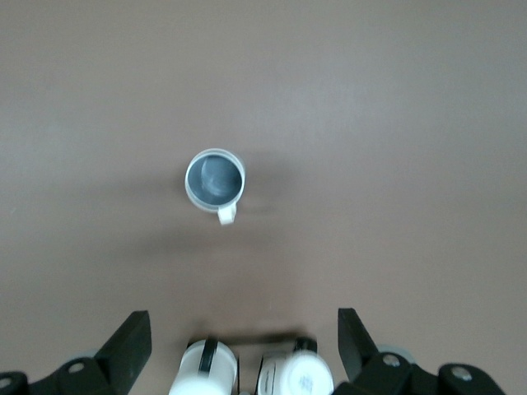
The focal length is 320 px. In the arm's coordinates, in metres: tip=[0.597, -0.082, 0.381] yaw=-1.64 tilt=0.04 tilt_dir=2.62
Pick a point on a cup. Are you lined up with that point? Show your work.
Cup: at (215, 177)
Where the gripper would land: (261, 199)
Gap right in the image ≈ -0.076 m
Gap up in the image ≈ 0.038 m
Image right, in the arm's axes = (cos(yaw), sin(yaw)) = (cos(-1.64), sin(-1.64)) = (-0.069, -0.998)
Image up, in the arm's axes = (-sin(yaw), cos(yaw)) = (0.998, -0.069)
Move = gap right × image right + gap up × image up = -0.076 × (-0.069, -0.998) + 0.038 × (0.998, -0.069) = (0.043, 0.073) m
Target = tip + move = (0.597, -0.082) + (0.043, 0.073) = (0.640, -0.009) m
Distance to move = √(0.043² + 0.073²) = 0.085 m
Lined up (within 0.02 m)? 0.085 ≥ 0.02, so no
